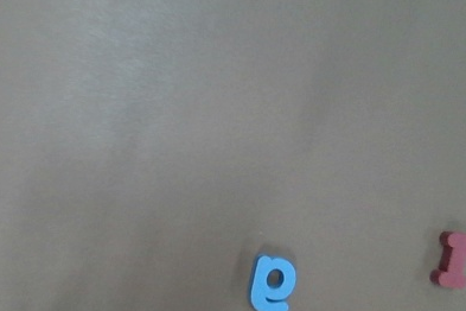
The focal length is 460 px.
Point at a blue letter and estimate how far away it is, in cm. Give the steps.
Location: (267, 297)
Endpoints: (251, 282), (292, 290)
Span in the image = √((292 − 251)² + (290 − 282)²) = 42 px
True span ≈ 2.4 cm
Depth = focal length × true span / span in the image = 460 × 2.4 / 42 = 26.3 cm
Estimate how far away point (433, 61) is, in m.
0.254
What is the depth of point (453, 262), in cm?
26.2
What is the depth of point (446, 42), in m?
0.254
